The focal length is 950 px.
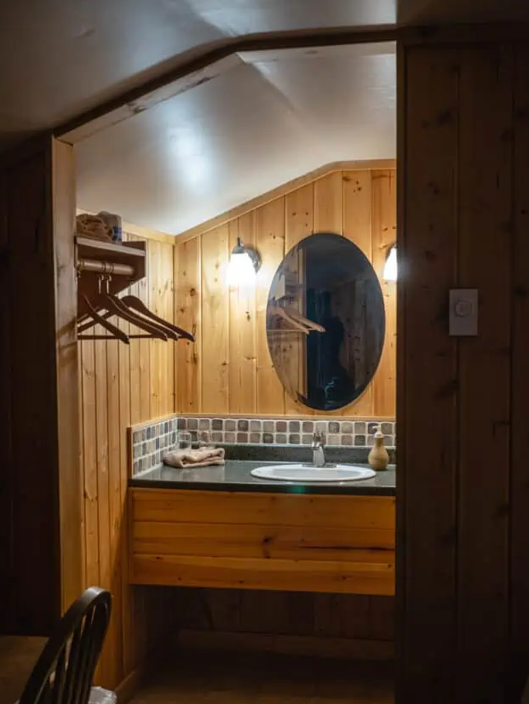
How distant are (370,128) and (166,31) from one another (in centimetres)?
148

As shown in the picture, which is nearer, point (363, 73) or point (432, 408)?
point (432, 408)

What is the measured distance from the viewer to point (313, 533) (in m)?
3.61

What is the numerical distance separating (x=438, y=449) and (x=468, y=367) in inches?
8.3

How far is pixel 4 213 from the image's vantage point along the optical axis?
8.51ft

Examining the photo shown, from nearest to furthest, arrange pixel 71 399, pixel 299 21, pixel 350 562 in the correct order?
1. pixel 299 21
2. pixel 71 399
3. pixel 350 562

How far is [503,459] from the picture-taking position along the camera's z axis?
7.51 feet

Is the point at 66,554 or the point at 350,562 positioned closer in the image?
the point at 66,554

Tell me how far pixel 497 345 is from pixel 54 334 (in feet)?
3.76

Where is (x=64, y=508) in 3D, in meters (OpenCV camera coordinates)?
(-0.54, 0.42, 2.58)

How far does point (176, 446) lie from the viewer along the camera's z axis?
171 inches

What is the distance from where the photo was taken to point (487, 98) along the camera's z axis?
7.54 ft

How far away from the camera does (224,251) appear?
431 cm

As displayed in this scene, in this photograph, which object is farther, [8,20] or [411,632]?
[411,632]

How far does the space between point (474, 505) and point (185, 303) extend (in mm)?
2304

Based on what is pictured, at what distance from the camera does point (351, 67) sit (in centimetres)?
271

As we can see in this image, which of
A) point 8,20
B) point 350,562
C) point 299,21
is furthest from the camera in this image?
point 350,562

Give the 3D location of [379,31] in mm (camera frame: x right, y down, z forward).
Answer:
(277, -772, 2325)

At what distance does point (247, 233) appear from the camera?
429 centimetres

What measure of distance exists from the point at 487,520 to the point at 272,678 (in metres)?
2.03

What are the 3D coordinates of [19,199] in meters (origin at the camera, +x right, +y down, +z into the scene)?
(-0.66, -0.41, 2.58)

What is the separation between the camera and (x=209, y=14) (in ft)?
6.90

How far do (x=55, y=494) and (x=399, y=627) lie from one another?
967 millimetres
